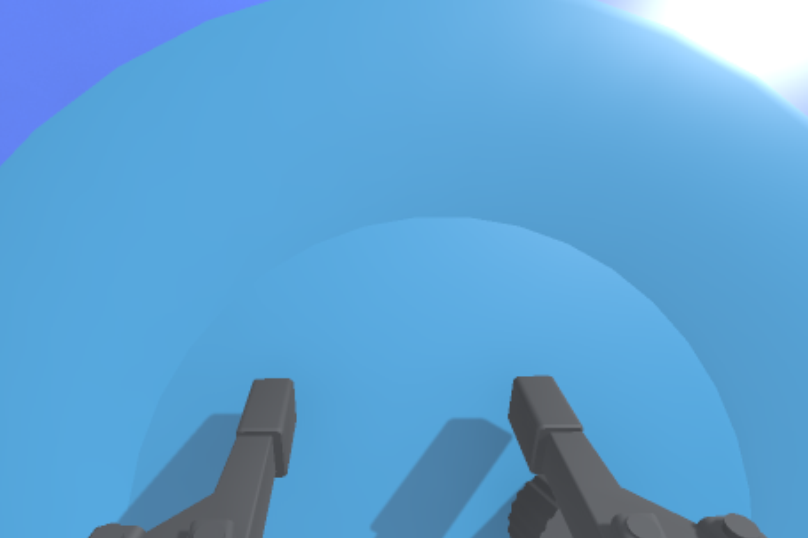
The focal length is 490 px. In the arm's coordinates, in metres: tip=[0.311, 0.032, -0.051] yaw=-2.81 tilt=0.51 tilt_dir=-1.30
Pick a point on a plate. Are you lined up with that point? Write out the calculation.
Plate: pixel (402, 318)
Spot straight below the gripper: (399, 394)
Offset right in the image ~ 0.001 m
Offset up in the image ~ 0.019 m
Image right, in the arm's axes = (cos(yaw), sin(yaw)) = (cos(-2.81), sin(-2.81)) = (-0.946, -0.326)
Image up, in the arm's axes = (-sin(yaw), cos(yaw)) = (0.326, -0.946)
Move = offset right * image right + offset up * image up = 0.001 * (-0.946, -0.326) + 0.019 * (0.326, -0.946) = (0.005, -0.018) m
Goal = tip + move = (0.311, 0.032) + (0.005, -0.018) = (0.316, 0.014) m
Length of the move = sqrt(0.005**2 + (-0.018)**2) = 0.019 m
Lined up (within 0.02 m)? 0.019 < 0.02, so yes
